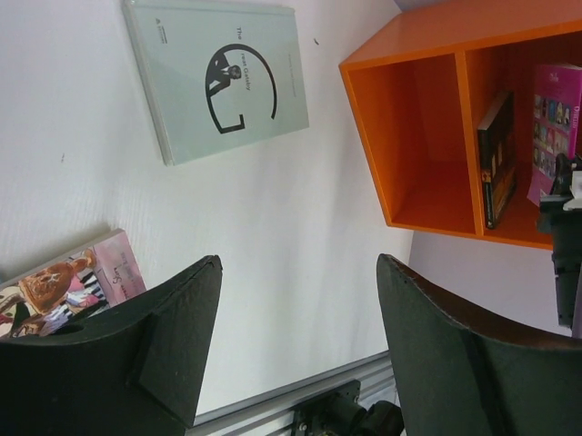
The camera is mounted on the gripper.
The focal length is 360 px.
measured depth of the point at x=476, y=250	79.4 centimetres
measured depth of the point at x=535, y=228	59.2 centimetres
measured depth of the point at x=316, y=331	60.2 centimetres
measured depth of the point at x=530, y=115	64.4 centimetres
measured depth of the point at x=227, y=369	46.3 centimetres
